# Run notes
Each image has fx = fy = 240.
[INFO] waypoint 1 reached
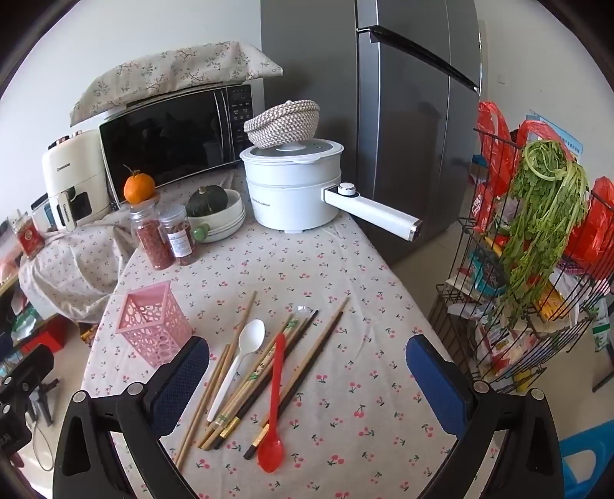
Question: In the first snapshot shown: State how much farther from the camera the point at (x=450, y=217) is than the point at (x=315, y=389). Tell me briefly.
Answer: Roughly 781 millimetres farther from the camera.

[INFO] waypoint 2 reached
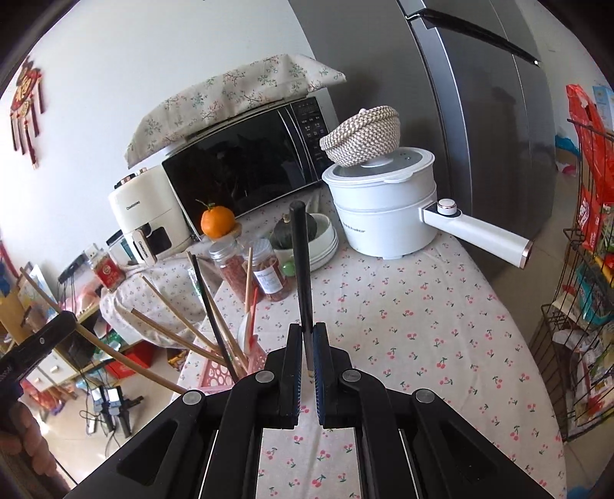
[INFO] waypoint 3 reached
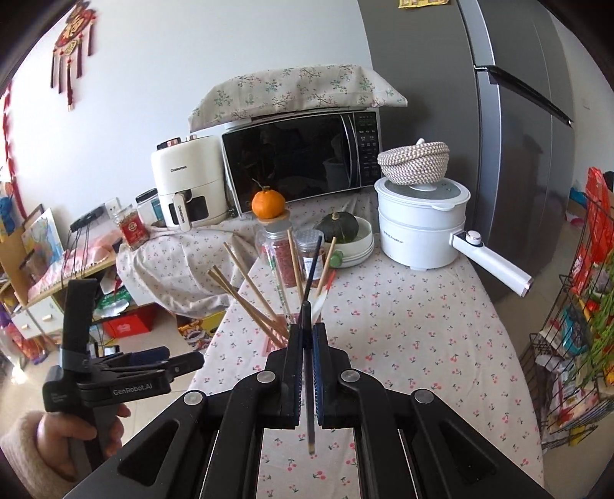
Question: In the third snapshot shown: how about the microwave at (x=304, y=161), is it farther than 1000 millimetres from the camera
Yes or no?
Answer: no

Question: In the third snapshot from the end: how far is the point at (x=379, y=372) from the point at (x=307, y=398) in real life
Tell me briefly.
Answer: 98 millimetres or so.

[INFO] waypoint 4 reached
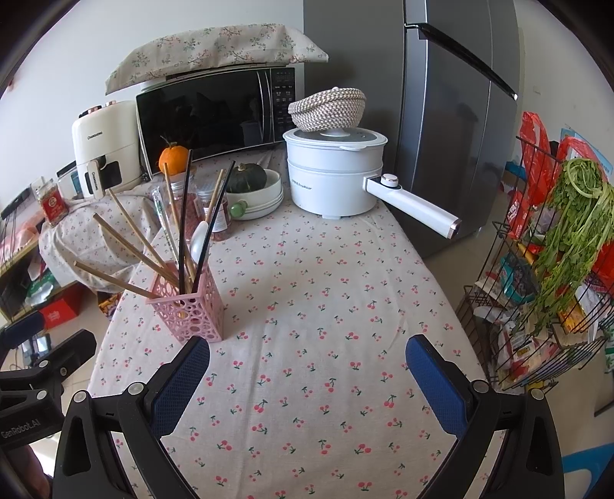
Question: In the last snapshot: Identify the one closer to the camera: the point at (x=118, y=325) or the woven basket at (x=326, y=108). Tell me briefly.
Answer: Closer: the point at (x=118, y=325)

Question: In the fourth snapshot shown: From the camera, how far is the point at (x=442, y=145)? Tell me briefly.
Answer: 514 millimetres.

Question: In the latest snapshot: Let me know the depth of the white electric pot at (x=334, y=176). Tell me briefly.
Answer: Its depth is about 443 millimetres.

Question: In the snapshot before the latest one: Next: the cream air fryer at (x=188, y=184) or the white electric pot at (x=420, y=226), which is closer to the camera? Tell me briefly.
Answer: Should be the white electric pot.

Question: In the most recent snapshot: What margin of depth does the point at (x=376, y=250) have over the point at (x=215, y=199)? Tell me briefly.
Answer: The point at (x=376, y=250) is 163 millimetres farther back.

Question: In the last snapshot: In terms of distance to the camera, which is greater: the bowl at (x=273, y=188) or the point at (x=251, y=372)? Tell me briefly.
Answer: The bowl at (x=273, y=188) is more distant.

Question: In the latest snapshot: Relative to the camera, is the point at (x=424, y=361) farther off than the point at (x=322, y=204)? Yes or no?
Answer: no

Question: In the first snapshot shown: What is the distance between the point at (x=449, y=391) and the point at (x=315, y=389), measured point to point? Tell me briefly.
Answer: roughly 228 millimetres

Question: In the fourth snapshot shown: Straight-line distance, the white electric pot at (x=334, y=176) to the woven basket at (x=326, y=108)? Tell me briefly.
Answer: roughly 148 millimetres

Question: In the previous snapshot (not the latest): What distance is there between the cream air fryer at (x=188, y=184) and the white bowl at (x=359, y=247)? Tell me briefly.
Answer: Roughly 523 millimetres.

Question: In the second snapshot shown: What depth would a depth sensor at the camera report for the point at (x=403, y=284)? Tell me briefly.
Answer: It's about 400 millimetres away.

